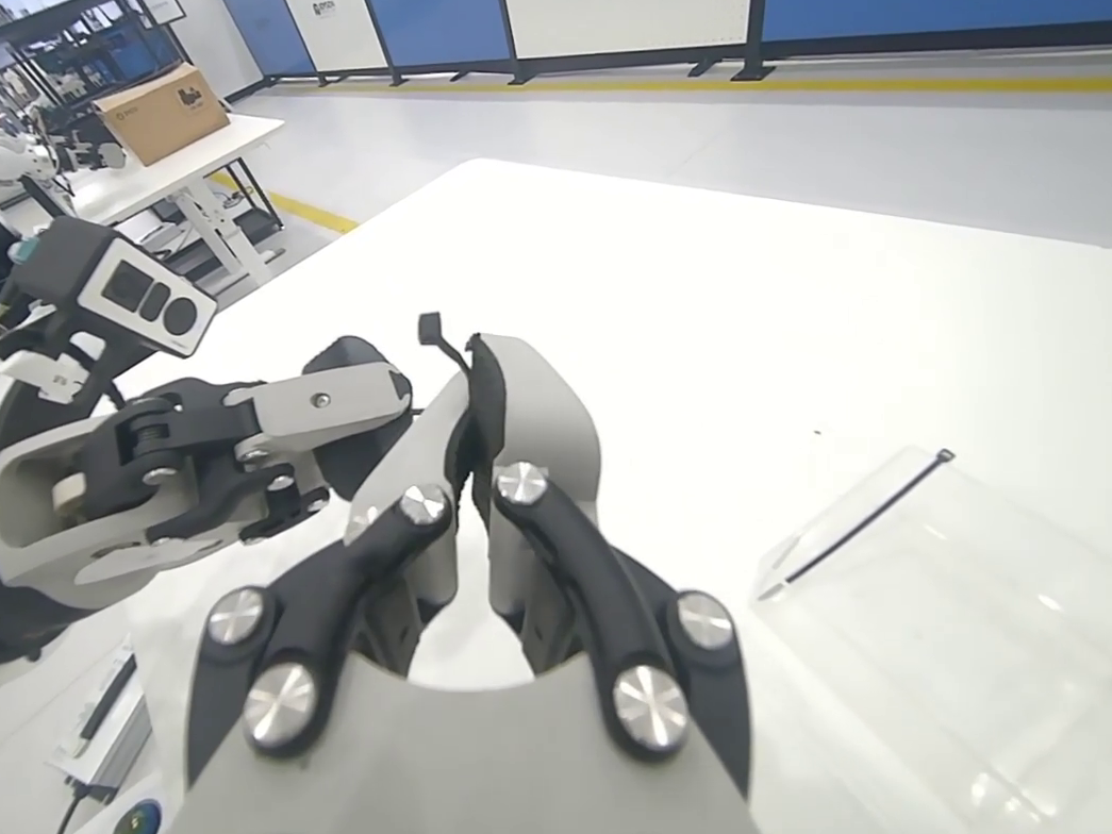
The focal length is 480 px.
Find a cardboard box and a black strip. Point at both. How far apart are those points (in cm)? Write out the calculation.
Cardboard box: at (161, 116), depth: about 138.1 cm
Black strip: at (875, 518), depth: about 22.8 cm
Gap in the image plane: about 143.4 cm
Depth gap = 138.1 - 22.8 = 115.3 cm
Total distance = sqrt(gap in the image plane^2 + depth gap^2) = sqrt(143.4^2 + 115.3^2) = 184.0 cm
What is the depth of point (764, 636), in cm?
20.7
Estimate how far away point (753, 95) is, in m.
1.845
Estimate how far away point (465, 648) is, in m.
0.235
